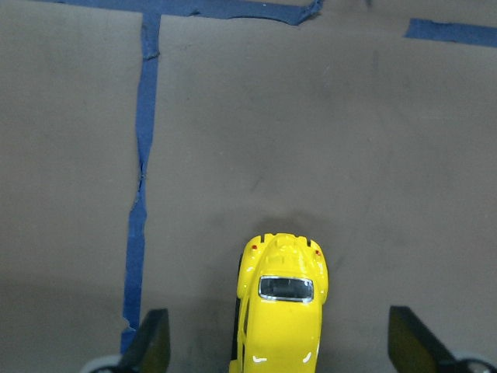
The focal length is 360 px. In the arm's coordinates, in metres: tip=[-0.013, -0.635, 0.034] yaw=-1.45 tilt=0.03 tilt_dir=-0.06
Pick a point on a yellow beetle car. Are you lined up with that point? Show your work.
Yellow beetle car: pixel (282, 289)
Where the gripper would land: (276, 314)
Gap right in the picture ≈ 0.002 m
Gap up in the picture ≈ 0.010 m
Picture right, in the arm's axes = (cos(yaw), sin(yaw)) = (cos(-1.45), sin(-1.45)) = (0.121, -0.993)
Picture up, in the arm's axes = (-sin(yaw), cos(yaw)) = (0.993, 0.121)
Move = gap right × picture right + gap up × picture up = 0.002 × (0.121, -0.993) + 0.010 × (0.993, 0.121) = (0.010, -0.001) m
Target = tip + move = (-0.013, -0.635) + (0.010, -0.001) = (-0.003, -0.636) m
Distance to move = √(0.010² + (-0.001)²) = 0.010 m
Lined up (within 0.02 m)? 0.010 < 0.02, so yes
